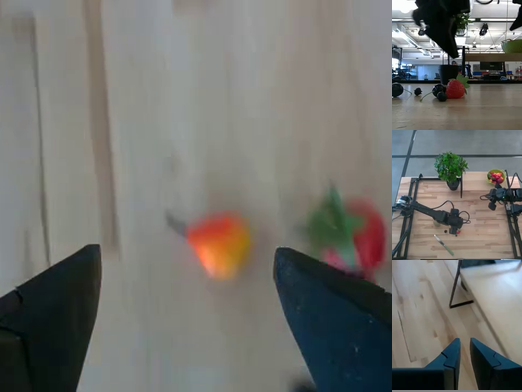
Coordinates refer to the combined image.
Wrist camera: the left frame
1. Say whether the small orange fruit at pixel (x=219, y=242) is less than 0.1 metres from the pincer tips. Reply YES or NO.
YES
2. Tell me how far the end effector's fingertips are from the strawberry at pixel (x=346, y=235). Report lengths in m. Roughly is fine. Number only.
0.08
